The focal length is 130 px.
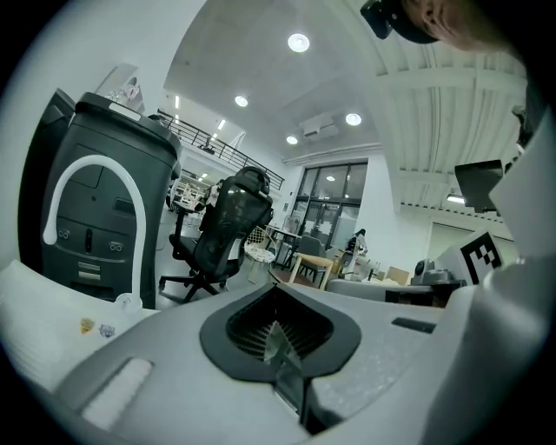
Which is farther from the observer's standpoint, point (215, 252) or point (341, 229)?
point (341, 229)

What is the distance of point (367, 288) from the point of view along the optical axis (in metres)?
0.099

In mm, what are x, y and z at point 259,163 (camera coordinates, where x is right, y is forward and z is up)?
(-837, 6096, 2747)

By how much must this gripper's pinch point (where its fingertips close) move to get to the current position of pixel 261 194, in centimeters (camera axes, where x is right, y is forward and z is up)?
(-10.6, 75.7, 22.7)

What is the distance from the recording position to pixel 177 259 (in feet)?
2.517

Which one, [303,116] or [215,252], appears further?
[303,116]

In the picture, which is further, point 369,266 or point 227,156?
point 227,156

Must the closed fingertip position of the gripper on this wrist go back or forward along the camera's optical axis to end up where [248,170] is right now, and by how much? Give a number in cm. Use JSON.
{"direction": "forward", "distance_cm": 69.8}

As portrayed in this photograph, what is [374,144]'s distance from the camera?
3.742 metres

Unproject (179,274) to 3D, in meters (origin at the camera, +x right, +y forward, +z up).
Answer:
(-1.024, 1.147, -0.573)

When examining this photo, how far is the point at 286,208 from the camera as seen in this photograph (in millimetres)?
6605

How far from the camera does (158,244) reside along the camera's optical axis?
1.503 meters

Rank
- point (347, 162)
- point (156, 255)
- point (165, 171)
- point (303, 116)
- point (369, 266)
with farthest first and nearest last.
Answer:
point (347, 162)
point (303, 116)
point (369, 266)
point (156, 255)
point (165, 171)

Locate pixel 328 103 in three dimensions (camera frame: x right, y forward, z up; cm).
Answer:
(183.8, 354.7, 409.0)

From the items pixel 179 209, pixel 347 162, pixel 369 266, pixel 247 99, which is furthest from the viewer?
pixel 347 162

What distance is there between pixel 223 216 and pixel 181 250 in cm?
39.6

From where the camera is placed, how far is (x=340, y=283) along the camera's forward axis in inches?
4.82

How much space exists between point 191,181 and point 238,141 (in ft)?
9.002

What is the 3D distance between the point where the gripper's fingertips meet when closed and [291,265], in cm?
290.6

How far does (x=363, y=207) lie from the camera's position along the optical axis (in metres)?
3.959

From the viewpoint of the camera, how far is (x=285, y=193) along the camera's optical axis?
271.15 inches

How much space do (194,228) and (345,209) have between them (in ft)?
17.186

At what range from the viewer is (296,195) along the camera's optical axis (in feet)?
21.467

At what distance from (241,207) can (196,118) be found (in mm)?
5853

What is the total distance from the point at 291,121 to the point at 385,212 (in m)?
5.044

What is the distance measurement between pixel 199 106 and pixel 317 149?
5350 mm

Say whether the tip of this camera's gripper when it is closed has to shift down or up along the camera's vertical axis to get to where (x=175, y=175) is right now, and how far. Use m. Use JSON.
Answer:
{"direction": "up", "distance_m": 0.270}
